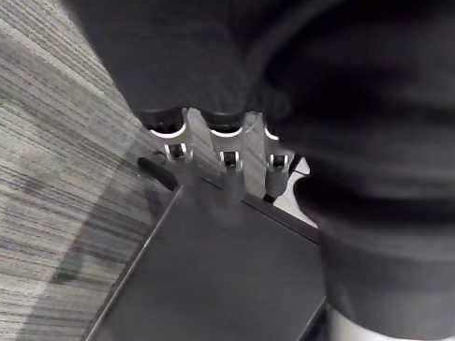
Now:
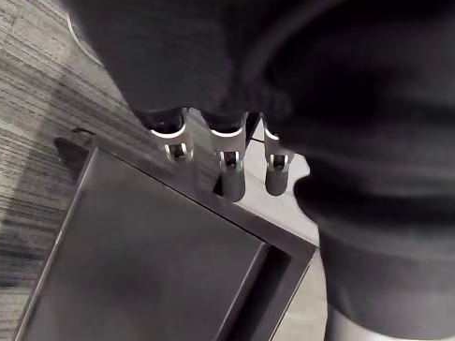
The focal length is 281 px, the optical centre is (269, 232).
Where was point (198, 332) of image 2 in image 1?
[284, 328]
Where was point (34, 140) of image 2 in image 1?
[122, 158]
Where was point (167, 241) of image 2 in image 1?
[256, 254]
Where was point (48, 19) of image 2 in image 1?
hidden
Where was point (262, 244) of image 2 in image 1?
hidden
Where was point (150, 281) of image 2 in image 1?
[238, 285]
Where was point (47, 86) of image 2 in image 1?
hidden
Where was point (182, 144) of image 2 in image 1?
on the gripper
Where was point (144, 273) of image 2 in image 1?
[233, 278]
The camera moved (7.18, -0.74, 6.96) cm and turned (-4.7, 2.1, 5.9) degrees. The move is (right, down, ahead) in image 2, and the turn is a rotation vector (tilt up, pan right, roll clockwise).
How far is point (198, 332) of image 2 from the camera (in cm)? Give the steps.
Match in image 1: (284, 328)
Lens distortion: small
Without the rotation = (284, 328) rotated by (4.7, -2.1, -5.9) degrees = (282, 301)
Disparity in x = 282 - 198 = 84 px
Pixels from centre = 282 - 269 = 13 px
Depth = (focal length · move right - pixels from centre · move ahead) / disparity = (281 · 7.18 - 13 · 6.96) / 84 = (2017.58 - 90.48) / 84 = 1927.1 / 84 = 22.9 cm
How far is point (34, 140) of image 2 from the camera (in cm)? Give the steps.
Match in image 1: (122, 158)
Lens distortion: small
Without the rotation = (122, 158) rotated by (4.7, -2.1, -5.9) degrees = (97, 148)
Disparity in x = 97 - 34 = 63 px
Pixels from centre = 97 - 269 = -172 px
Depth = (focal length · move right - pixels from centre · move ahead) / disparity = (281 · 7.18 - (-172) · 6.96) / 63 = (2017.58 - (-1197.12)) / 63 = 3214.7 / 63 = 51.0 cm
